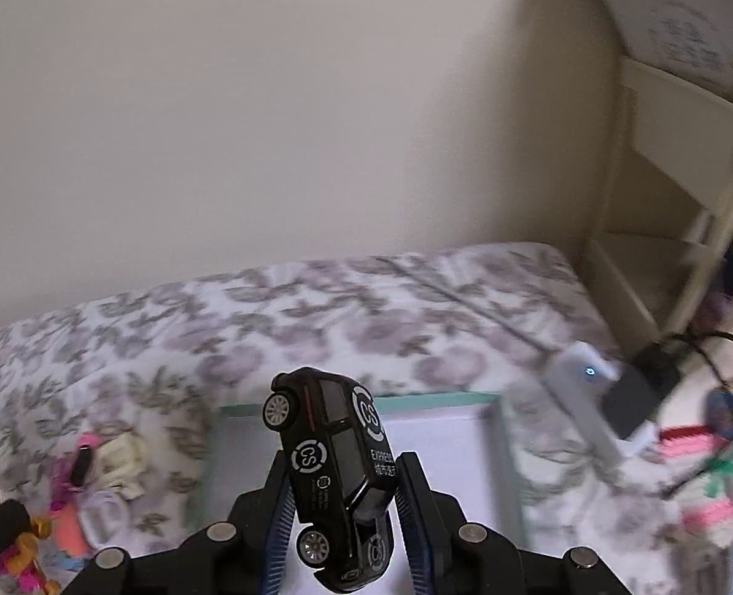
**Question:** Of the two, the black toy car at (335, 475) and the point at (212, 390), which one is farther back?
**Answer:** point at (212, 390)

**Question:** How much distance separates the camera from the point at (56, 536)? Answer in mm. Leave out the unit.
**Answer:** 194

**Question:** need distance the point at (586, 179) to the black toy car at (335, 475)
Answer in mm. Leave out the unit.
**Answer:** 516

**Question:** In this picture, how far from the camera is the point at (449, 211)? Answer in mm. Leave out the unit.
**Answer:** 467

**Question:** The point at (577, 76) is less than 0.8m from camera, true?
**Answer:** yes

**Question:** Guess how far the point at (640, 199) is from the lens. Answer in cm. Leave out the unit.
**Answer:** 43.8

